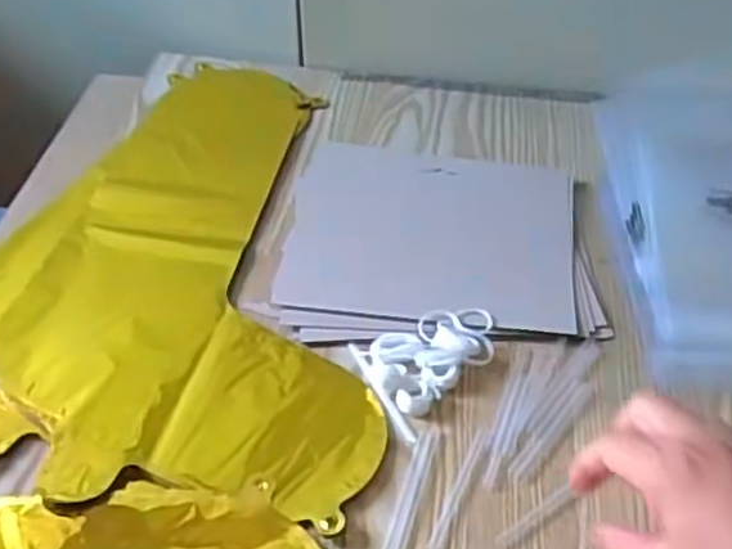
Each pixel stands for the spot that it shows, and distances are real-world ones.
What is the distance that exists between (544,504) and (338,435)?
0.117m

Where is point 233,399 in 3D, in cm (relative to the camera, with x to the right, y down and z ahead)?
(-7.7, 7.3, 48.6)

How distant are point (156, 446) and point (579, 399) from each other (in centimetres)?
24.4

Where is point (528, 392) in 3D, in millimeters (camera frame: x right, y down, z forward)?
(96, 70, 497)

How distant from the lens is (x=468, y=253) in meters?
0.587

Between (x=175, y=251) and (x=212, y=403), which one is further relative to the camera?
(x=175, y=251)

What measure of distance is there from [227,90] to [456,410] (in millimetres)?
374

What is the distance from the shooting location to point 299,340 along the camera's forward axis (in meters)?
0.524

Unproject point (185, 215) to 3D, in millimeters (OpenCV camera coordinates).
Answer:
(-131, -43, 610)

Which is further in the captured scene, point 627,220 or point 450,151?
point 450,151

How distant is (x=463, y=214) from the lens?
61.1cm

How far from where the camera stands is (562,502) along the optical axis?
445mm

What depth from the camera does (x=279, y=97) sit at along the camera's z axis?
722 millimetres

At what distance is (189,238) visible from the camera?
59.0 centimetres

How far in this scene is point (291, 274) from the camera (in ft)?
1.861

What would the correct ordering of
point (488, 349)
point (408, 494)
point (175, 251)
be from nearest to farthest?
point (408, 494) → point (488, 349) → point (175, 251)

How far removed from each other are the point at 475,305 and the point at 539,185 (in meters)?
0.130

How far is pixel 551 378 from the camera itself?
0.504m

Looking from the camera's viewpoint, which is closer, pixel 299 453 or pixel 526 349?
pixel 299 453

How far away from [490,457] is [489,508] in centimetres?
3.2

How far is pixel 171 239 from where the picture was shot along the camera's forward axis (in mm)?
589

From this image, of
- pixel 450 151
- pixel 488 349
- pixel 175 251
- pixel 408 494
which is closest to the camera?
pixel 408 494

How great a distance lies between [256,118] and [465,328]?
28.6 centimetres
